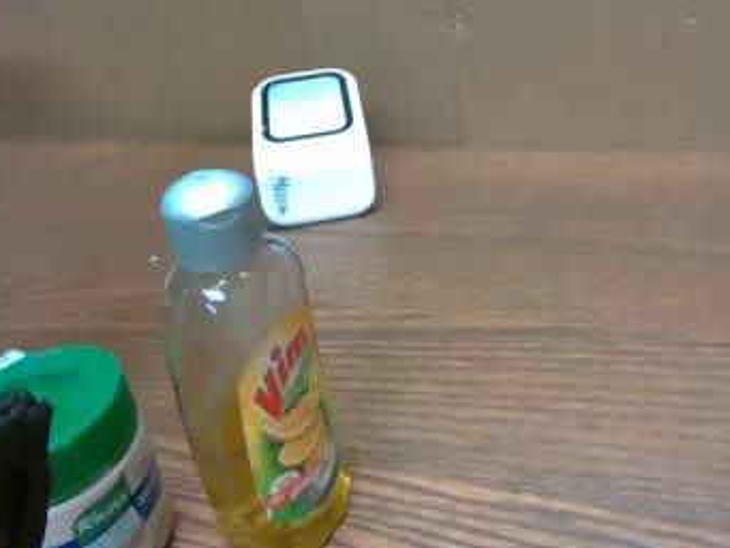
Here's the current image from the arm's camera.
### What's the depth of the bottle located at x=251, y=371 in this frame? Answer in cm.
24.1cm

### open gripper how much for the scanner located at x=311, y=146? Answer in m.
0.090m

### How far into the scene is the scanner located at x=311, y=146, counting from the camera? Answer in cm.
53.5cm

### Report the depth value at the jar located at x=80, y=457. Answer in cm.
24.8cm

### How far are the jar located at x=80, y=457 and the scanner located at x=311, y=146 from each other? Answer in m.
0.315m

